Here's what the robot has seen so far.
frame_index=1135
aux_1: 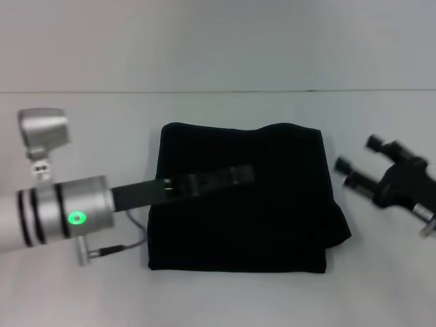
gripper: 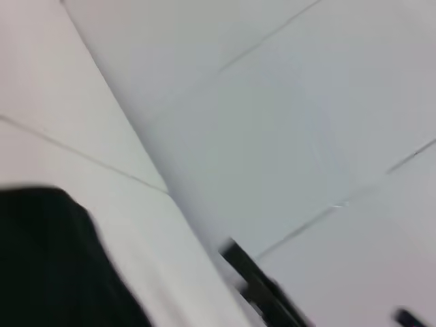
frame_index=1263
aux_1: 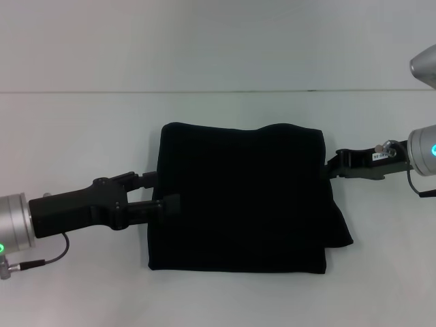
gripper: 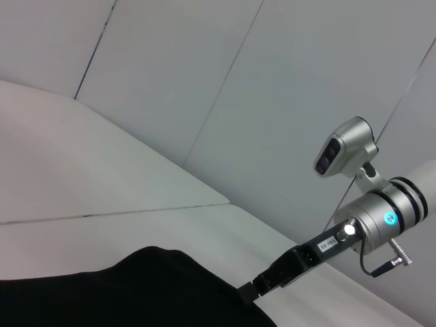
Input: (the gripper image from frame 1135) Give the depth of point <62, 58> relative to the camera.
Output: Relative to the camera, point <62, 58> sits at a depth of 29.0 in.
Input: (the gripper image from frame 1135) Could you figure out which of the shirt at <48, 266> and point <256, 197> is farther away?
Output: When the shirt at <48, 266> and point <256, 197> are compared by camera distance, the farther is point <256, 197>.
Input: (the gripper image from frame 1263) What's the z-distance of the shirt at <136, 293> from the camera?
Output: From where the picture was taken, the shirt at <136, 293> is about 16.3 in away.
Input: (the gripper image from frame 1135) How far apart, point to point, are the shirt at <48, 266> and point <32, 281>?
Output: Measured point to point, the shirt at <48, 266> and point <32, 281> are 1.0 in apart.
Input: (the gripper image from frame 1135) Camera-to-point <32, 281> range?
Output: Looking through the camera, point <32, 281> is about 11.7 in away.
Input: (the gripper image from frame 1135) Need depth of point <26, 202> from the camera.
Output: Point <26, 202> is at a depth of 13.9 in.
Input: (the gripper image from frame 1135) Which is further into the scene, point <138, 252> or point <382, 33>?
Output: Depth comparison of point <138, 252> and point <382, 33>: the farther is point <382, 33>.
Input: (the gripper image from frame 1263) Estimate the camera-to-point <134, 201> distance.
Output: The range from the camera to point <134, 201> is 26.0 in.
